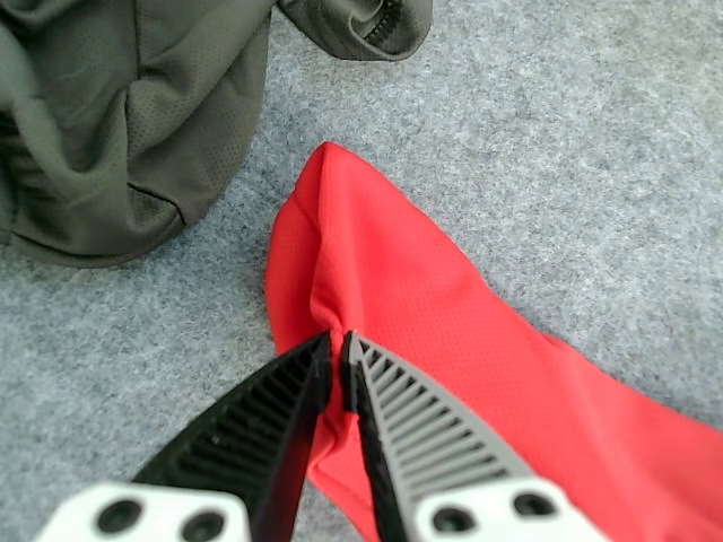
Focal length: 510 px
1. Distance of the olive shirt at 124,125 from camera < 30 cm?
Yes
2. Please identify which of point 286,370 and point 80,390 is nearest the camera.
point 286,370
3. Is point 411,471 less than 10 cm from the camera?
Yes
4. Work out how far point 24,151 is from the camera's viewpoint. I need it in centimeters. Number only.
14.0
